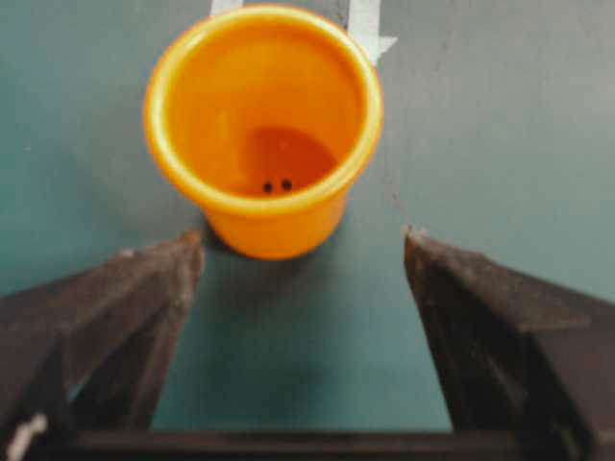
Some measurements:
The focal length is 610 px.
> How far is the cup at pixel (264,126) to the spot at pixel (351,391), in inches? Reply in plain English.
A straight line from the cup at pixel (264,126) to the spot at pixel (351,391) would be 3.2 in long.
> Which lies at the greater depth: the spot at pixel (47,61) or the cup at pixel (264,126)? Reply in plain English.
Between the spot at pixel (47,61) and the cup at pixel (264,126), the object deeper in the scene is the spot at pixel (47,61).
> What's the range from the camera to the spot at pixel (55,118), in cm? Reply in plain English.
Seen from the camera, the spot at pixel (55,118) lies at a depth of 20.8 cm.
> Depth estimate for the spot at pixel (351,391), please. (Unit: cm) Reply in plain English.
Along the camera's viewing axis, the spot at pixel (351,391) is 16.8 cm out.
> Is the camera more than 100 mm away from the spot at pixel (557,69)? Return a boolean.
True
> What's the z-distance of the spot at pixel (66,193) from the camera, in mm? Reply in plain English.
The spot at pixel (66,193) appears at a camera distance of 195 mm.
